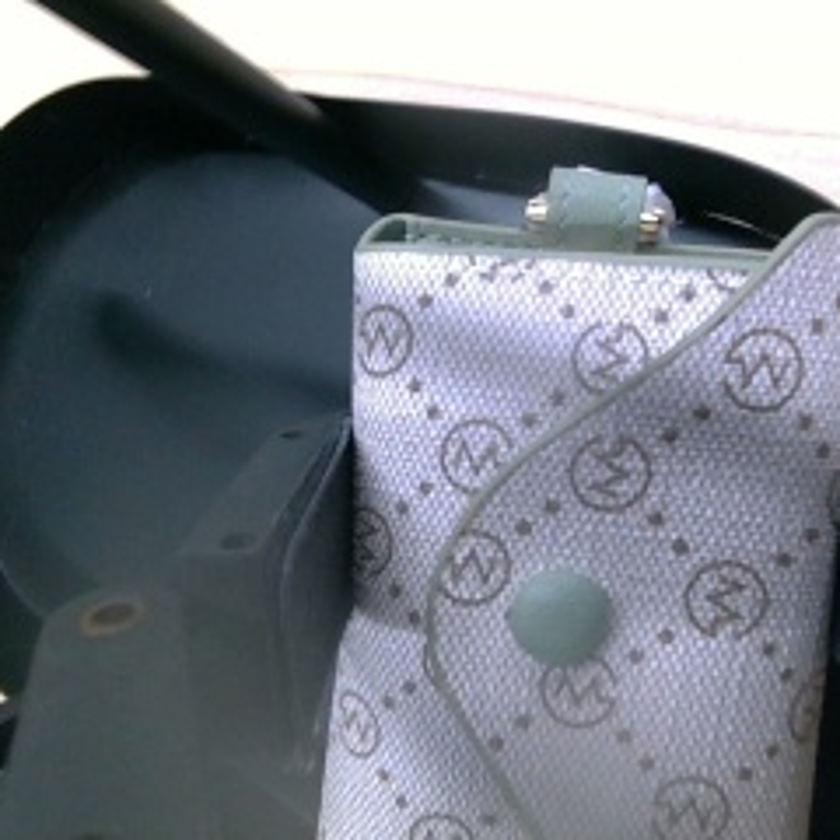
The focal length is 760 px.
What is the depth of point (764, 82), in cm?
15.3
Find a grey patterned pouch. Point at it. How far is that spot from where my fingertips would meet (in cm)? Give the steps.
Where the fingertips would meet: at (563, 463), depth: about 11.2 cm
Grey patterned pouch: at (610, 376), depth: about 7.9 cm
Forward = object depth - fingertip depth = 7.9 - 11.2 = -3.3 cm
Right of the fingertips: about 0.2 cm
Down from the fingertips: about -1.1 cm
Straight-line distance = sqrt(forward^2 + right^2 + down^2) = sqrt((-3.3)^2 + 0.2^2 + (-1.1)^2) = 3.5 cm
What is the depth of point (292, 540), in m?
0.072
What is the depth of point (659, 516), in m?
0.079
